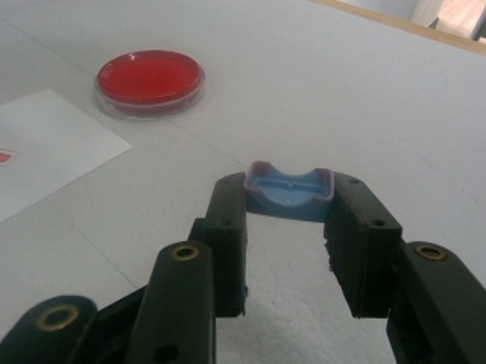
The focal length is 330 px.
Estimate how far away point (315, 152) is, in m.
0.216
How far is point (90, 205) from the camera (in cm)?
17.5
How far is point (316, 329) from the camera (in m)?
0.137
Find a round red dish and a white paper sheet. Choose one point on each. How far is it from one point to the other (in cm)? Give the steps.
Round red dish: at (149, 81), depth: about 24.2 cm
White paper sheet: at (22, 147), depth: about 20.2 cm
Offset in the image plane: about 8.5 cm
Depth offset = 24.2 - 20.2 = 4.0 cm
Distance = sqrt(offset in the image plane^2 + depth offset^2) = sqrt(8.5^2 + 4.0^2) = 9.4 cm
